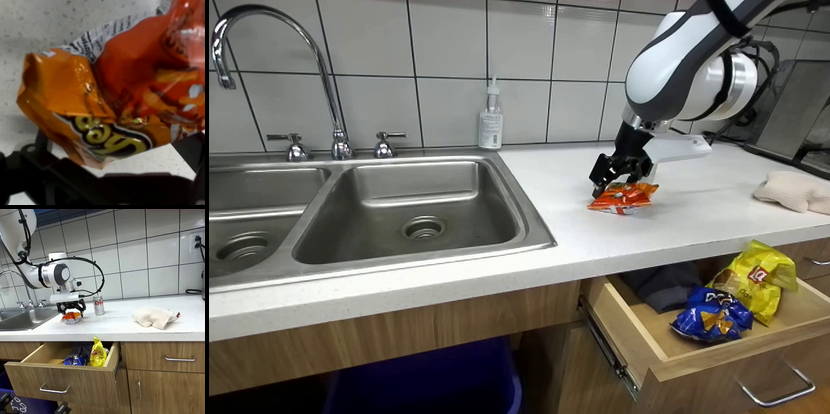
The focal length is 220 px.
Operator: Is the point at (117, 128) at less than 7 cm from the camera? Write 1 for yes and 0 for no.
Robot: 0
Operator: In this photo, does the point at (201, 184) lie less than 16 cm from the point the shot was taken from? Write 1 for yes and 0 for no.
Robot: 1
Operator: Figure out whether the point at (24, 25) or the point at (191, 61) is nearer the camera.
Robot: The point at (191, 61).
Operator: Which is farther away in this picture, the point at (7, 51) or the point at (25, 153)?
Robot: The point at (7, 51).
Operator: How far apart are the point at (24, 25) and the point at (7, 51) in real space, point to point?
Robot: 2 cm.
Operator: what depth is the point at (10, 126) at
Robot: 16 cm.
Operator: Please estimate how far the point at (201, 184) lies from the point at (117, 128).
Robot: 4 cm.
